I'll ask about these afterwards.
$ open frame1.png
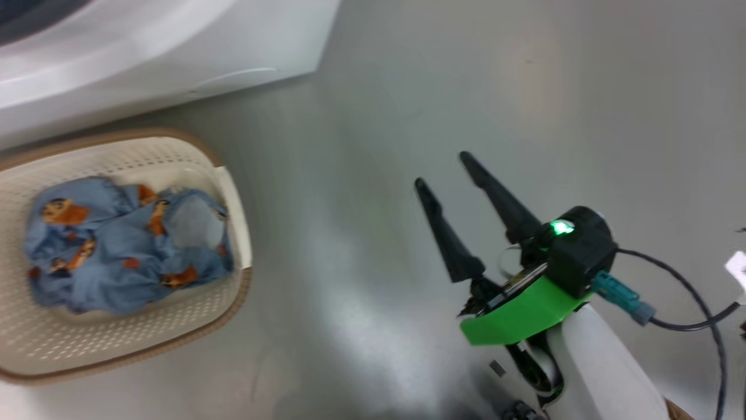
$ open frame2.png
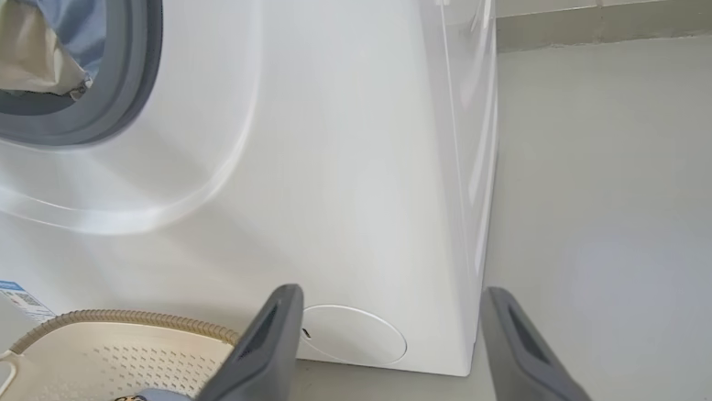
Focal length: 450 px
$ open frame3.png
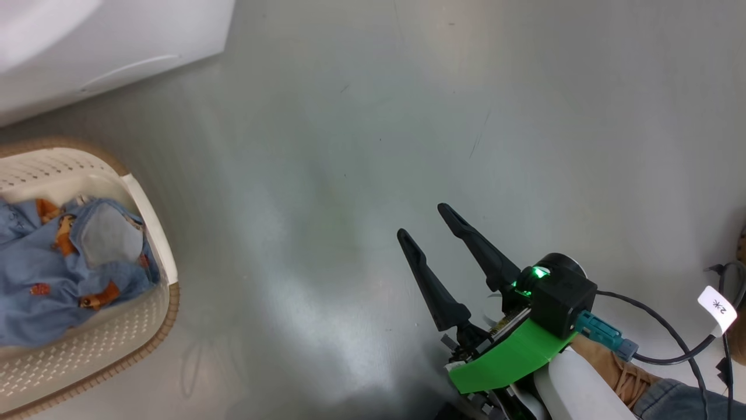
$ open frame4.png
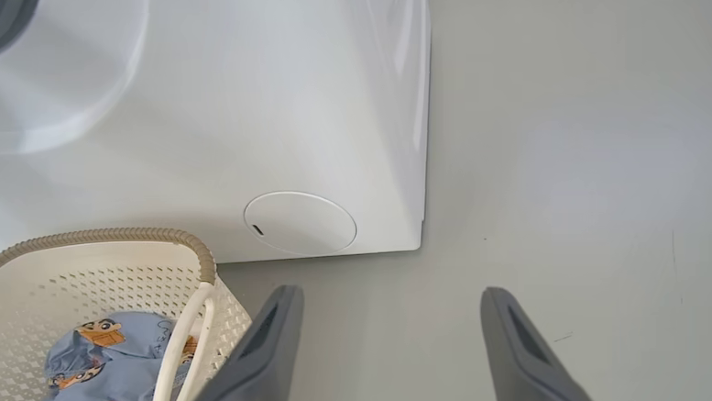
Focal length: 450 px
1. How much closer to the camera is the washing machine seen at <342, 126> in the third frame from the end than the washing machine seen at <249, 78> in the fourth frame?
49 mm
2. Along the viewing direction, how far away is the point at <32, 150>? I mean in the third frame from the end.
369 mm
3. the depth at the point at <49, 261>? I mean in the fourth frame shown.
457 mm
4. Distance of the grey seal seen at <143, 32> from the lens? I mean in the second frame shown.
262 mm
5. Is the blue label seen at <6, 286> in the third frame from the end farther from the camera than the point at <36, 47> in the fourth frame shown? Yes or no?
yes
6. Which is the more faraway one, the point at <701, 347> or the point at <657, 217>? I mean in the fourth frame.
the point at <657, 217>
